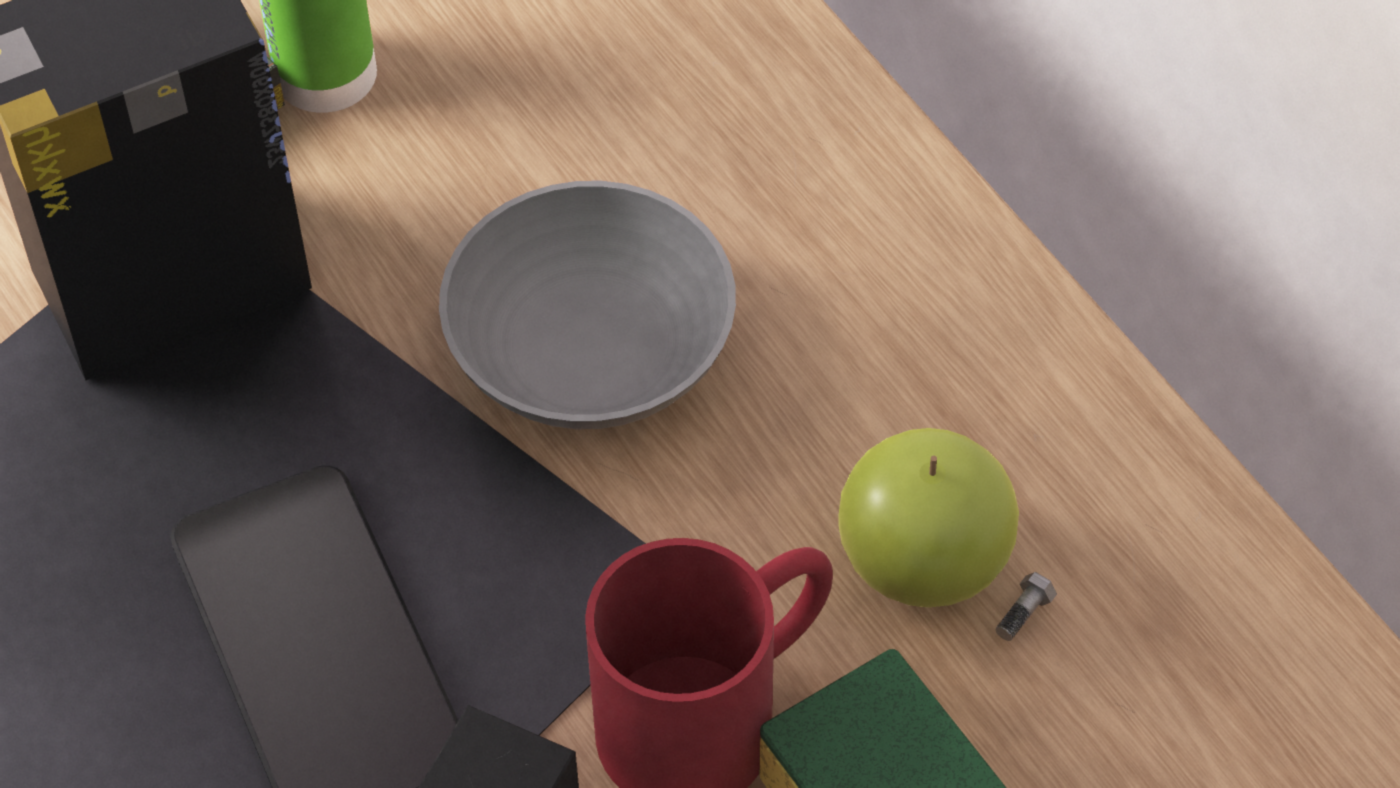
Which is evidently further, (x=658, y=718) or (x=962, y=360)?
(x=962, y=360)

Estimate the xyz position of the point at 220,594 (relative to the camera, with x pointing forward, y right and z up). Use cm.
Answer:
(120.0, -18.5, -7.7)

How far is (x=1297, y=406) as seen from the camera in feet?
4.69

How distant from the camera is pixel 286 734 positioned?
3.823 ft

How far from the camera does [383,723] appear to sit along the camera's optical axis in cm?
116.7

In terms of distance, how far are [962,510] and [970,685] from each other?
0.239 ft

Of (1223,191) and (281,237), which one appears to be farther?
(1223,191)

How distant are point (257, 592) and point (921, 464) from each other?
10.29 inches

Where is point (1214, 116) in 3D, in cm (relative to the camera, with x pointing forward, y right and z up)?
(136.8, 22.7, 12.2)

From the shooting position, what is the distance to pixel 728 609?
114.8cm

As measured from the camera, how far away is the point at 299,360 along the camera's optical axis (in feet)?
4.17

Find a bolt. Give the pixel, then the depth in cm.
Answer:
(1026,604), 119.3 cm

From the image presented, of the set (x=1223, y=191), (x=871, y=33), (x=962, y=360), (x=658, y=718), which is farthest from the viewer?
(x=871, y=33)

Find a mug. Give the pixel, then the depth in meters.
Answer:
(691, 645), 1.181 meters

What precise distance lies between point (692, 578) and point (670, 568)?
0.01m

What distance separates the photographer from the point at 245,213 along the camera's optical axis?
123.3 centimetres

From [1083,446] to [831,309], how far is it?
0.396 ft

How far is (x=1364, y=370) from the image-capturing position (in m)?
1.36

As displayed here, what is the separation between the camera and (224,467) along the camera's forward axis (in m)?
1.24
